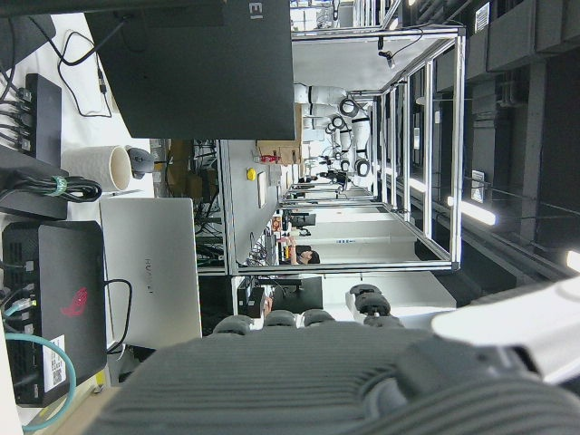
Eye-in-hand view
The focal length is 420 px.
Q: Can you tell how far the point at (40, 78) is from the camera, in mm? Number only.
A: 652
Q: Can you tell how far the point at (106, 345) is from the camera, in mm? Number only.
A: 787
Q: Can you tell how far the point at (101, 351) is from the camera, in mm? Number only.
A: 760
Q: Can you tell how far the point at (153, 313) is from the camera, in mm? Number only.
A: 875
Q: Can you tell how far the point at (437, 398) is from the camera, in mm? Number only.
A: 70
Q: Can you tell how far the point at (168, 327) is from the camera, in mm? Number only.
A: 877
